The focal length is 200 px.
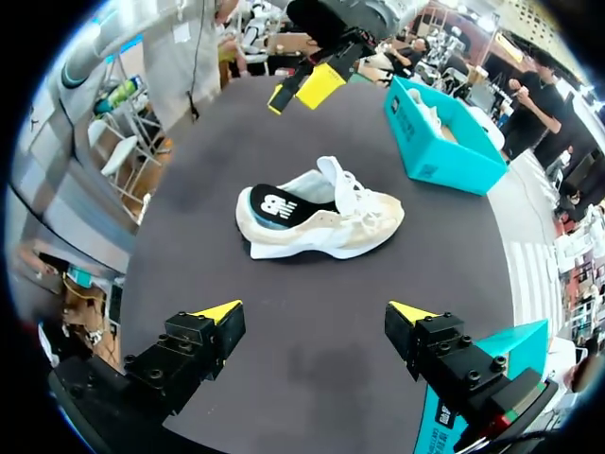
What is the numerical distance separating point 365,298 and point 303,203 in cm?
18.9

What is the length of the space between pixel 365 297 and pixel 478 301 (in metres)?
0.293

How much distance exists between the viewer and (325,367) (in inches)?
10.51

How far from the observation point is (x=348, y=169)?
17.24 inches

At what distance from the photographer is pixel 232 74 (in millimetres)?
2162

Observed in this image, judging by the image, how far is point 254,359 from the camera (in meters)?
0.263

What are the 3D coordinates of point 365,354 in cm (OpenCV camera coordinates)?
(8.2, 20.2, 27.9)

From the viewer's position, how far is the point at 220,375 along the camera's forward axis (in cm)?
24.2

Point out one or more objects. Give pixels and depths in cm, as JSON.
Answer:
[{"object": "insole", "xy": [281, 203], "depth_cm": 28.2}, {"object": "shoe", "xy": [321, 222], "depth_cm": 26.0}]

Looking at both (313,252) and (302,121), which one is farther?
(302,121)

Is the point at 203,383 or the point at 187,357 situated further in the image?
the point at 203,383

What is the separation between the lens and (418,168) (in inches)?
16.17

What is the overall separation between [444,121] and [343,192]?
28.27 inches

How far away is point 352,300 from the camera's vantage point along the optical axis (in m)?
0.318

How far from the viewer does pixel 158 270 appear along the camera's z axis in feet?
0.993

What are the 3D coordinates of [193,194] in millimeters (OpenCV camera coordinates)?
(-275, -86, 381)

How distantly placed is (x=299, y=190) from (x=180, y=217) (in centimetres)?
27.3

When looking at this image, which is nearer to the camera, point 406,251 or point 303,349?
point 303,349
